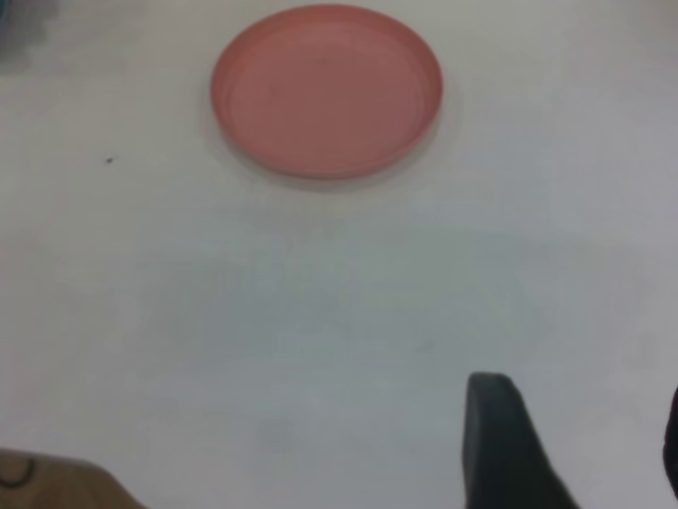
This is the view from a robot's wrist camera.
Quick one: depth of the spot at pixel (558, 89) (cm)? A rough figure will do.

58 centimeters

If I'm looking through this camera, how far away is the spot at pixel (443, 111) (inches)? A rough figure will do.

23 inches

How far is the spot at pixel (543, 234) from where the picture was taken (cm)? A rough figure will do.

50 centimeters

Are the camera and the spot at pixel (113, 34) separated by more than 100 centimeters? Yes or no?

no

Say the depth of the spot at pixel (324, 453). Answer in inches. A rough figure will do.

17 inches

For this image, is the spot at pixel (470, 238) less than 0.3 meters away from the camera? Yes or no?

no

